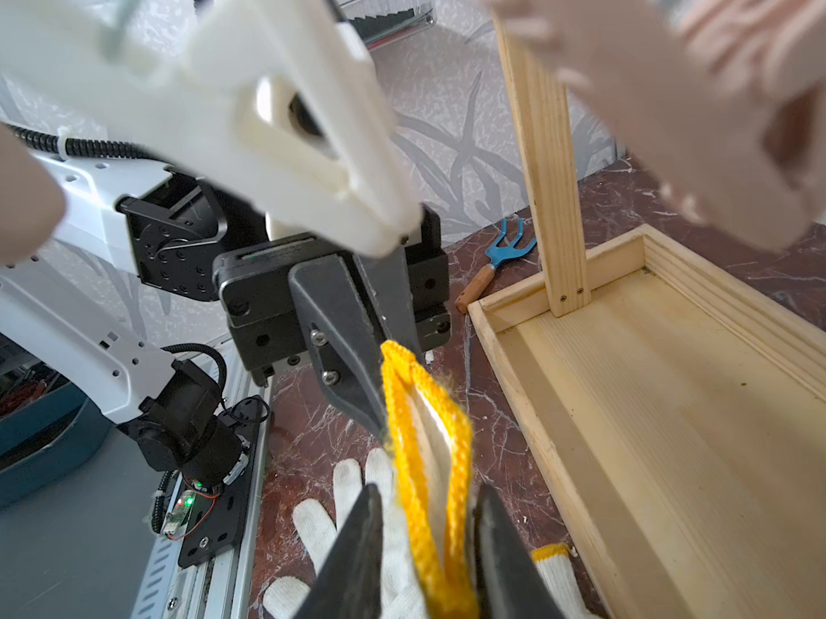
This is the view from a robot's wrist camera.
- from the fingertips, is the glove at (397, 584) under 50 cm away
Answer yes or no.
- yes
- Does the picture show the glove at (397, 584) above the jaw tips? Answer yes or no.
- no
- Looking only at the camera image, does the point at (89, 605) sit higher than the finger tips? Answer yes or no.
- no
